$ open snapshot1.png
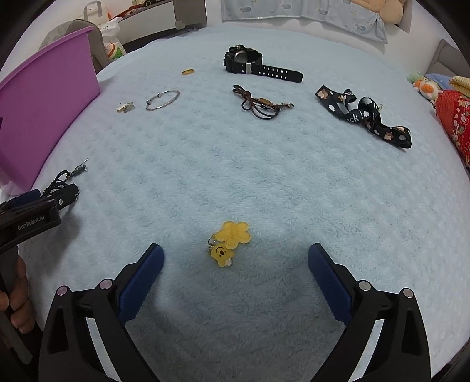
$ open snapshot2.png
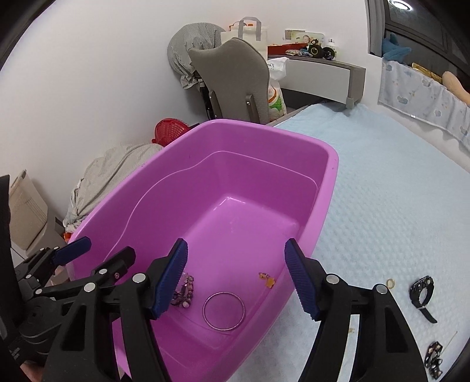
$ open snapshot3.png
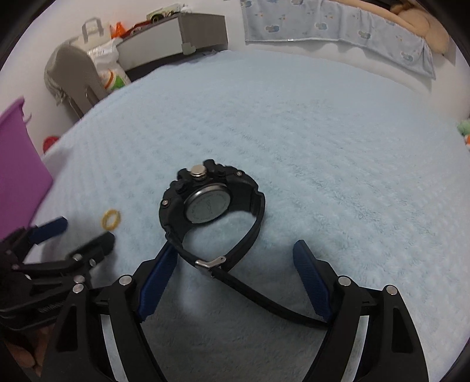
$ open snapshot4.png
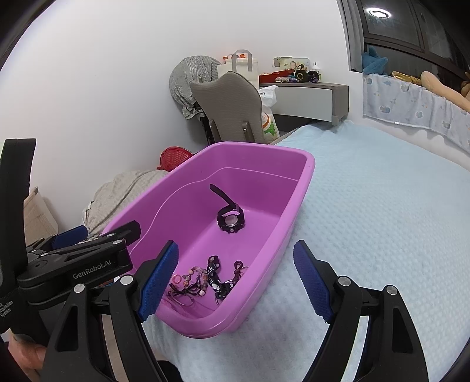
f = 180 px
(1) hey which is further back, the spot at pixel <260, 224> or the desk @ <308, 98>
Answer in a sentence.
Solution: Comparing the desk @ <308, 98> and the spot at pixel <260, 224>, the more distant object is the desk @ <308, 98>.
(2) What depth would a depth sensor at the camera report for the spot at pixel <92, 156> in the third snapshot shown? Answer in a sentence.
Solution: The z-distance from the camera to the spot at pixel <92, 156> in the third snapshot shown is 8.6 inches.
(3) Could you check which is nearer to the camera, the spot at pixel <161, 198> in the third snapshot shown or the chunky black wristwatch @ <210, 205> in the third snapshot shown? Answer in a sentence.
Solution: Of the spot at pixel <161, 198> in the third snapshot shown and the chunky black wristwatch @ <210, 205> in the third snapshot shown, nearest the camera position is the chunky black wristwatch @ <210, 205> in the third snapshot shown.
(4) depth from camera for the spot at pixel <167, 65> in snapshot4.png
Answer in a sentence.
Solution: From where the picture was taken, the spot at pixel <167, 65> in snapshot4.png is about 37.5 inches away.
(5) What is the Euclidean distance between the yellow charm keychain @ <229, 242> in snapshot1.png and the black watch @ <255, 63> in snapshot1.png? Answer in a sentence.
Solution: The actual distance between the yellow charm keychain @ <229, 242> in snapshot1.png and the black watch @ <255, 63> in snapshot1.png is close to 10.9 inches.
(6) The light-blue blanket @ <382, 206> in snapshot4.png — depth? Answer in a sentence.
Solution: Looking through the camera, the light-blue blanket @ <382, 206> in snapshot4.png is about 16.0 inches away.
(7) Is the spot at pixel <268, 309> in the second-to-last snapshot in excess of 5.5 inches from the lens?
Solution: no
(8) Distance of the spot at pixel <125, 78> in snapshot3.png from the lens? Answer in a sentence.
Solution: Relative to the camera, the spot at pixel <125, 78> in snapshot3.png sits at a depth of 23.5 inches.
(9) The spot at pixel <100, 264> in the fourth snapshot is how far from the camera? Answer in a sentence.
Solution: The spot at pixel <100, 264> in the fourth snapshot appears at a camera distance of 3.2 inches.
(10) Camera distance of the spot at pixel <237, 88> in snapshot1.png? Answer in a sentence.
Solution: Relative to the camera, the spot at pixel <237, 88> in snapshot1.png sits at a depth of 7.6 inches.
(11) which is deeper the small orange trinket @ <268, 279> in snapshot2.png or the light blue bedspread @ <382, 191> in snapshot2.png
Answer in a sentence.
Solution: Comparing how far the small orange trinket @ <268, 279> in snapshot2.png and the light blue bedspread @ <382, 191> in snapshot2.png are from the camera, the farther is the light blue bedspread.
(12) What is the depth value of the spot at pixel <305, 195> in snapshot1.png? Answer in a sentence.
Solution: The camera sees the spot at pixel <305, 195> in snapshot1.png at a depth of 4.7 inches.
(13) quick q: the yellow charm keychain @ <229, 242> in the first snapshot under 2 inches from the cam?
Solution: no
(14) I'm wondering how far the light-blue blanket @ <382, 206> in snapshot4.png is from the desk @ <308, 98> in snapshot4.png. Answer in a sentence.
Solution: Measured point to point, the desk @ <308, 98> in snapshot4.png and the light-blue blanket @ <382, 206> in snapshot4.png are 27.1 inches apart.
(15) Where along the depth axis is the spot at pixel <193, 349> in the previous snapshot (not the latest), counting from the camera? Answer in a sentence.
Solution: From the lens, the spot at pixel <193, 349> in the previous snapshot (not the latest) is about 3.0 inches away.
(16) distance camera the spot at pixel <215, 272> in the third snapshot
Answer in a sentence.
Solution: From where the picture was taken, the spot at pixel <215, 272> in the third snapshot is about 3.4 inches away.
